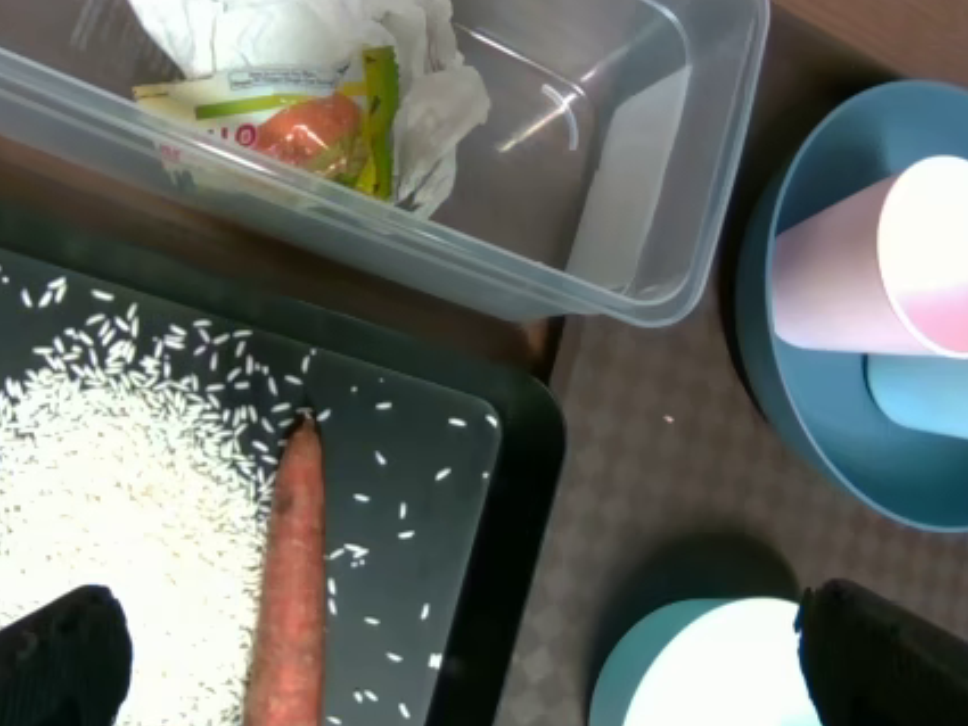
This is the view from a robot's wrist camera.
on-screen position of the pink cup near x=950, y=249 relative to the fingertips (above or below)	above
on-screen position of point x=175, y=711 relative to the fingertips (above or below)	below
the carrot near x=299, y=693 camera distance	0.253 m
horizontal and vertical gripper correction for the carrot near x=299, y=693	0.054 m to the left / 0.141 m down
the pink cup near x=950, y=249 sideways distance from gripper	0.200 m to the right
